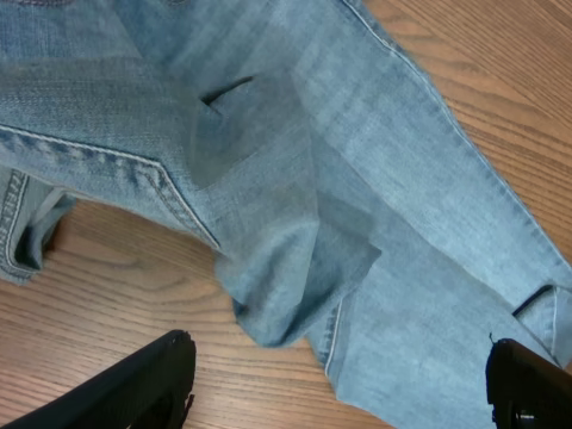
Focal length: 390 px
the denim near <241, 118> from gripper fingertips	23.7 cm.
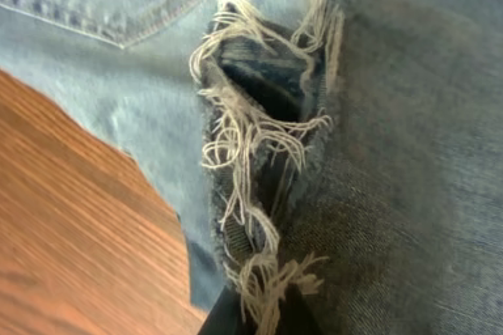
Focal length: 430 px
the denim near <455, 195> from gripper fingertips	8.9 cm.
